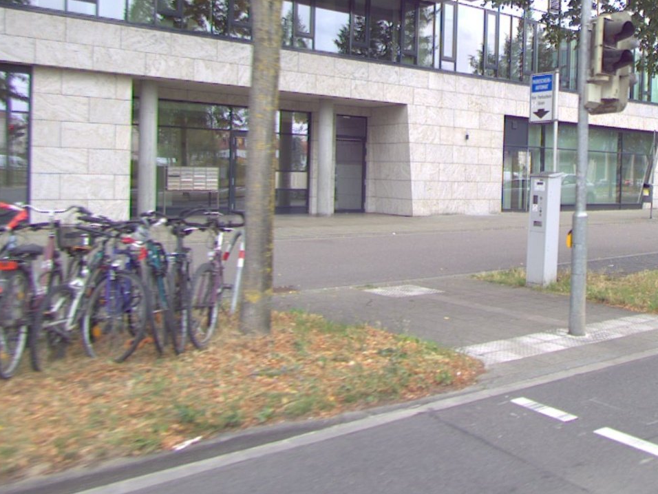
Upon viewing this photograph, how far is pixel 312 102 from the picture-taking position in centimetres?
2275

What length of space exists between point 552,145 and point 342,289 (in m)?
18.8

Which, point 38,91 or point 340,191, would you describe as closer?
point 38,91

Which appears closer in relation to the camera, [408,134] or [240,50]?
[240,50]

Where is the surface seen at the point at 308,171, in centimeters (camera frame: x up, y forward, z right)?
(241, 2299, -66)

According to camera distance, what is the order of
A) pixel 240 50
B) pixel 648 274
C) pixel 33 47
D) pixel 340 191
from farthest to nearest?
pixel 340 191, pixel 240 50, pixel 33 47, pixel 648 274

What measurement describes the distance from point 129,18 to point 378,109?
28.9 ft

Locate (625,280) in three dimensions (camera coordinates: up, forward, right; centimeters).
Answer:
(-50, 944, 429)

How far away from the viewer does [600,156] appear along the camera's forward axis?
27945 mm

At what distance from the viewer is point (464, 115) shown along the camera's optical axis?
76.2ft

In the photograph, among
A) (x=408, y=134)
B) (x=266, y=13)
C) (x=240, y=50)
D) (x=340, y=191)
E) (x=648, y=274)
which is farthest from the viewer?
(x=340, y=191)

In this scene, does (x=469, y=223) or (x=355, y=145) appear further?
(x=355, y=145)

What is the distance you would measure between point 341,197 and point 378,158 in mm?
3047

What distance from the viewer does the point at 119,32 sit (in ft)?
57.6

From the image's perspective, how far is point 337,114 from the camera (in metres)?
23.3

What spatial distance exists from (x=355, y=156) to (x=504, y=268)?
1428 centimetres

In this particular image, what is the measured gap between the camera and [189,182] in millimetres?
20834

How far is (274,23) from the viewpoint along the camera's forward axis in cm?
548

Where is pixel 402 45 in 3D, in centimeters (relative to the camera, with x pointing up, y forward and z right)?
(635, 2193, 237)

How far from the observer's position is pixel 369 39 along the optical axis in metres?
21.2

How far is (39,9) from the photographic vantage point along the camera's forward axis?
16.9m

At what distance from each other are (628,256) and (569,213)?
38.5 ft

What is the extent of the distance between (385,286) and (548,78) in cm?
396
